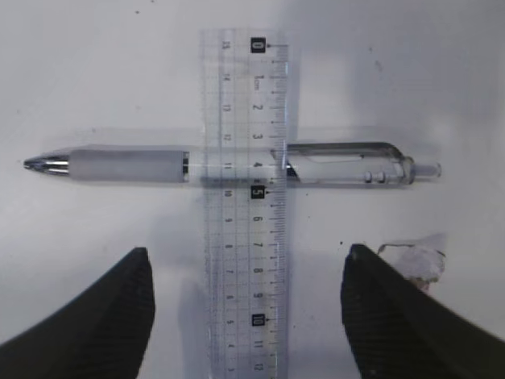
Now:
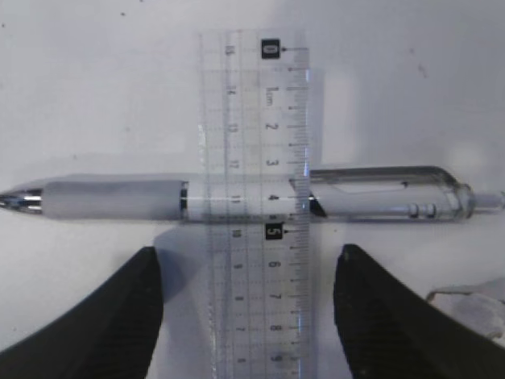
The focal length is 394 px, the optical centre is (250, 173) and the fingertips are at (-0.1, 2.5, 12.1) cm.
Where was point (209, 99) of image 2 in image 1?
[208, 84]
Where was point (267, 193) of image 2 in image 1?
[253, 161]
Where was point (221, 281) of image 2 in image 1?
[214, 232]
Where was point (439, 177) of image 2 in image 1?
[389, 151]
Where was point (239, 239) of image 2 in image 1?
[230, 197]
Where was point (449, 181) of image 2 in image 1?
[396, 154]
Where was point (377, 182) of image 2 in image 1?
[340, 154]
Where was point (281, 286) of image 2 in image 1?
[263, 236]
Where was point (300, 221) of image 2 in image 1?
[279, 184]
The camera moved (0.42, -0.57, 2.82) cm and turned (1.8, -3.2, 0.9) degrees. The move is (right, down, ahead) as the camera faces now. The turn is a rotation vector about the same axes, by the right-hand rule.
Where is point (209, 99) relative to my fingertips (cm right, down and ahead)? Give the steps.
In image 1: (208, 84)
Lens distortion: small
Without the rotation = (208, 84) rotated by (-1.8, 3.2, -0.9) degrees = (229, 98)
Shift in x = 229 - 209 = 20 px
Pixels from centre = 229 - 250 = -21 px
Depth = (focal length * move right - pixels from centre * move ahead) / shift = (394 * 0.42 - (-21) * 2.82) / 20 = (165.48 - (-59.22)) / 20 = 224.7 / 20 = 11.2 cm
Right of the camera = (x - centre x) * depth / focal length = (209 - 250) * 11.2 / 394 = -1.2 cm
Down from the camera = (y - centre y) * depth / focal length = (99 - 173) * 11.2 / 394 = -2.1 cm
Offset = (right, down, depth) - fingertips = (-1.2, -2.1, 11.2) - (-0.1, 2.5, 12.1) = (-1.1, -4.6, -0.9) cm
Between the fingers? no
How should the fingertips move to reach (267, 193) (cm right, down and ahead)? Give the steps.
In image 1: (253, 161)
Lens distortion: small
Without the rotation = (253, 161) rotated by (-1.8, 3.2, -0.9) degrees = (275, 173)
Shift in y = 173 - 193 = -20 px
Pixels from centre = 173 - 173 = 0 px
Depth = (focal length * move down - pixels from centre * move ahead) / shift = (394 * (-0.57) - 0 * 2.82) / (-20) = (-224.58 - 0) / (-20) = -224.58 / (-20) = 11.2 cm
Right of the camera = (x - centre x) * depth / focal length = (267 - 250) * 11.2 / 394 = 0.5 cm
Down from the camera = (y - centre y) * depth / focal length = (193 - 173) * 11.2 / 394 = 0.6 cm
Offset = (right, down, depth) - fingertips = (0.5, 0.6, 11.2) - (-0.1, 2.5, 12.1) = (0.6, -1.9, -0.9) cm
Between the fingers? no
